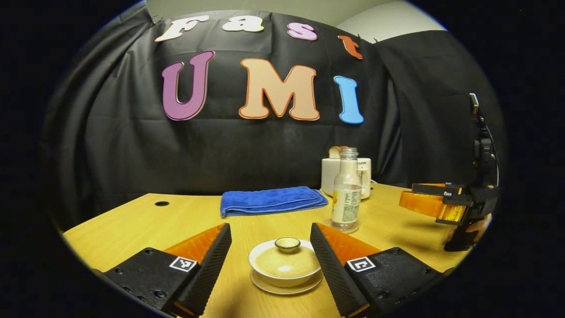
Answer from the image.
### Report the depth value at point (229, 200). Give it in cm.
It's roughly 48.4 centimeters from the lens.

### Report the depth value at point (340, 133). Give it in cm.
It's roughly 70.9 centimeters from the lens.

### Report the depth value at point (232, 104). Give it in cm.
It's roughly 57.4 centimeters from the lens.

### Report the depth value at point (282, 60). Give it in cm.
It's roughly 61.4 centimeters from the lens.

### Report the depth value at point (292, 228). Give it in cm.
It's roughly 34.5 centimeters from the lens.

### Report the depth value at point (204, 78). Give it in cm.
It's roughly 45.6 centimeters from the lens.

